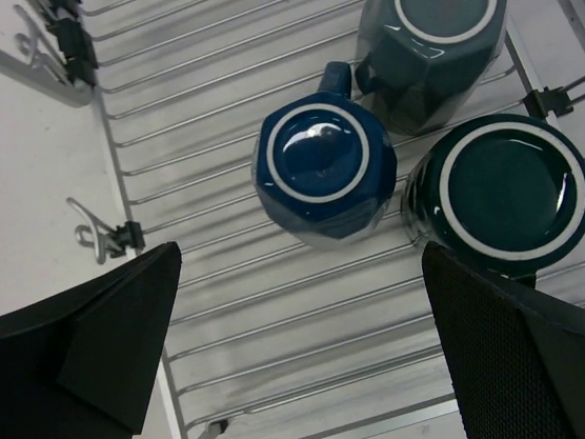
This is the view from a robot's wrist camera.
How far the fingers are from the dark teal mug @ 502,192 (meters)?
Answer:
The dark teal mug @ 502,192 is 0.115 m away.
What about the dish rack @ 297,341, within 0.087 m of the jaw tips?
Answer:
no
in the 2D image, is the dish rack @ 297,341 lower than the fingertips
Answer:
Yes.
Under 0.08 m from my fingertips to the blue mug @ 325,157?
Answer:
yes
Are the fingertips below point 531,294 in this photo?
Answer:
No.
